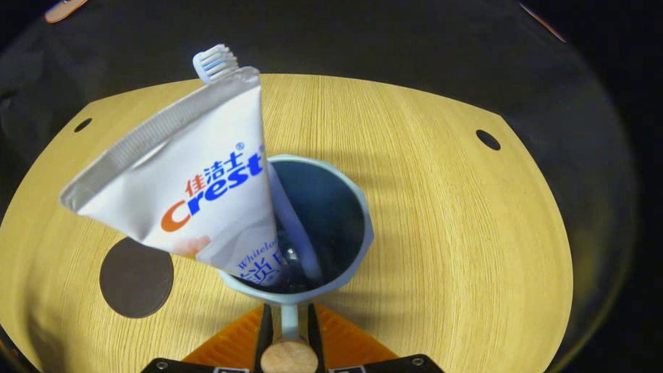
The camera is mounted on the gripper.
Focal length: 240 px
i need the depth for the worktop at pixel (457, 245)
About 218 mm.
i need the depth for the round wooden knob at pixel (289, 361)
About 68 mm.
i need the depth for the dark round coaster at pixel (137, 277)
About 146 mm.
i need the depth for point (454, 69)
About 349 mm.
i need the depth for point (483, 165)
About 313 mm.
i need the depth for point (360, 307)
About 168 mm.
